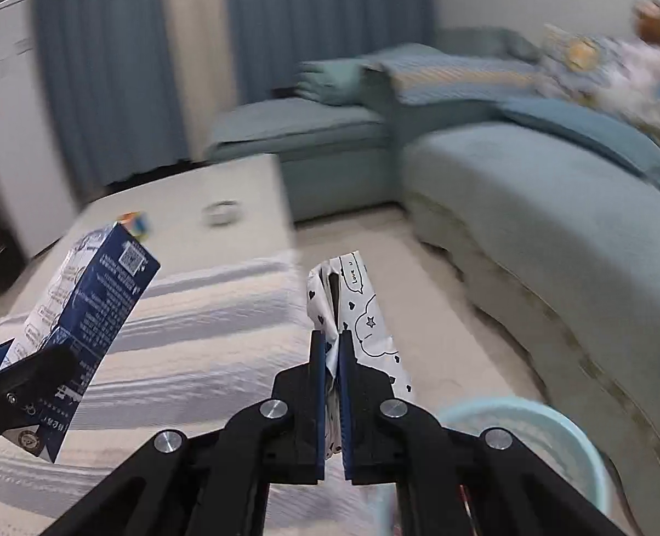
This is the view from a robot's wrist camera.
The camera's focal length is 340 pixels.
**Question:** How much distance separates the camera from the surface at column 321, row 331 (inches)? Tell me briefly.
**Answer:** Roughly 4.8 in from the viewpoint.

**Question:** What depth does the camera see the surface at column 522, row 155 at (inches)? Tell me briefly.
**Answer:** Approximately 29.6 in.

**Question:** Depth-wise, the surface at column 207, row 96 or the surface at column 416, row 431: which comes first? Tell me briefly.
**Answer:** The surface at column 416, row 431 is the nearer one.

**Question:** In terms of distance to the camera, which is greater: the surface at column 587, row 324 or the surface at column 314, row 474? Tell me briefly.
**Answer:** The surface at column 587, row 324 sits farther back.

